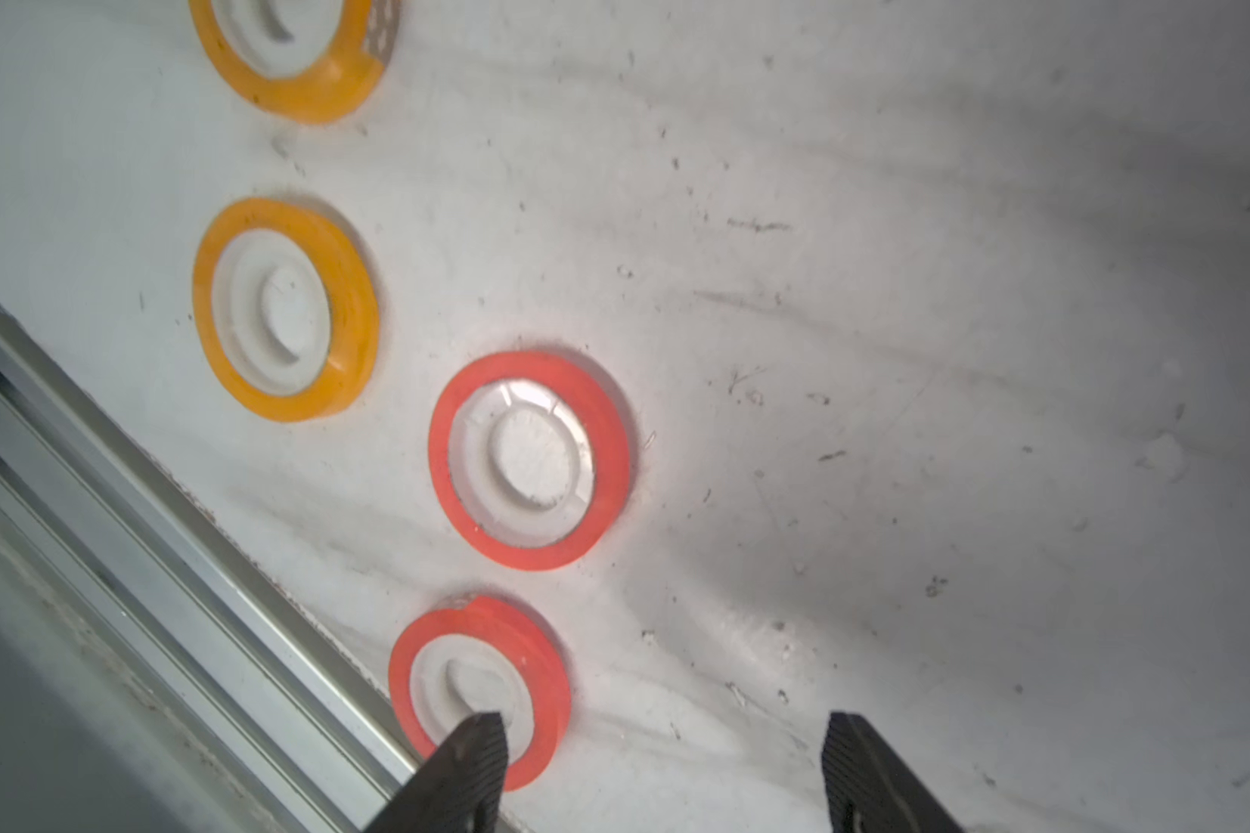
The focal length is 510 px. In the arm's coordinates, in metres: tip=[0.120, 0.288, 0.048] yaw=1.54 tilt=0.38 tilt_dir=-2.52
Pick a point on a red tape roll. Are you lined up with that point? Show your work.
Red tape roll: pixel (549, 370)
Spot straight below the gripper: (702, 643)
Gap right in the image ≈ -0.037 m
Gap up in the image ≈ 0.064 m
Image right, in the arm's axes = (cos(yaw), sin(yaw)) = (cos(1.54), sin(1.54)) = (0.031, 1.000)
Image up, in the arm's axes = (-sin(yaw), cos(yaw)) = (-1.000, 0.031)
Move = gap right × image right + gap up × image up = -0.037 × (0.031, 1.000) + 0.064 × (-1.000, 0.031) = (-0.065, -0.035) m
New position = tip + move = (0.120, 0.288) + (-0.065, -0.035) = (0.055, 0.253) m
Distance to move = √((-0.065)² + (-0.035)²) = 0.074 m
Lined up (within 0.02 m)? 0.074 ≥ 0.02, so no
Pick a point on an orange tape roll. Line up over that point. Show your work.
Orange tape roll: pixel (286, 313)
Spot straight below the gripper: (702, 643)
Gap right in the image ≈ -0.120 m
Gap up in the image ≈ 0.077 m
Image right, in the arm's axes = (cos(yaw), sin(yaw)) = (cos(1.54), sin(1.54)) = (0.031, 1.000)
Image up, in the arm's axes = (-sin(yaw), cos(yaw)) = (-1.000, 0.031)
Move = gap right × image right + gap up × image up = -0.120 × (0.031, 1.000) + 0.077 × (-1.000, 0.031) = (-0.081, -0.118) m
New position = tip + move = (0.120, 0.288) + (-0.081, -0.118) = (0.039, 0.170) m
Distance to move = √((-0.081)² + (-0.118)²) = 0.143 m
Already lined up (within 0.02 m)? 0.143 ≥ 0.02, so no
